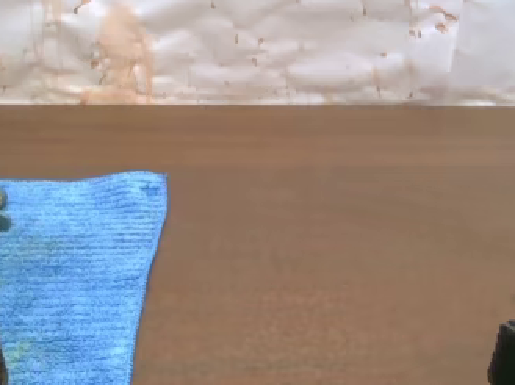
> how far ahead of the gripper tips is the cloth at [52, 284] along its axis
~19.9 centimetres
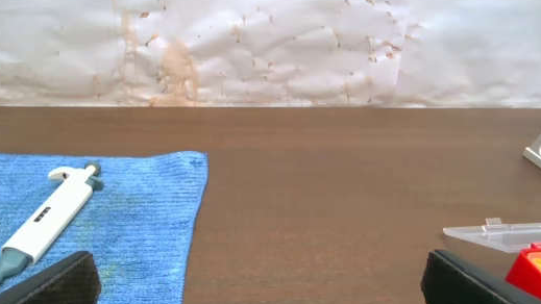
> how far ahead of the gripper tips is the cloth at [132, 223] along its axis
~20.2 centimetres
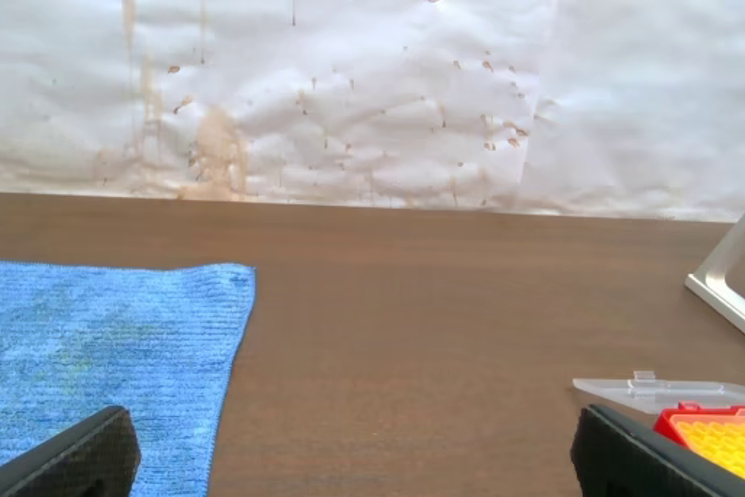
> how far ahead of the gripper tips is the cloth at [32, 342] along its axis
~20.7 centimetres
